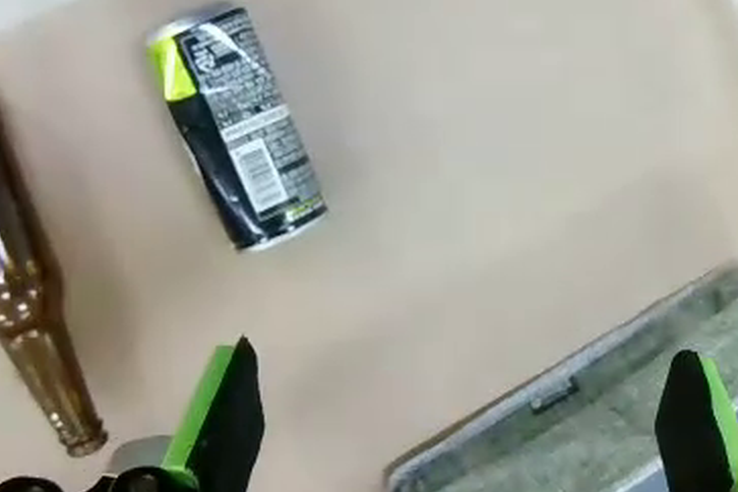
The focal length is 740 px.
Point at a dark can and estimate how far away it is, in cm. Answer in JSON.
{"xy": [218, 86], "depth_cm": 33.0}
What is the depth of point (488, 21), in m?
0.41
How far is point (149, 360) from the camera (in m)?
0.38
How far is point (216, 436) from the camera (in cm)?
11.8
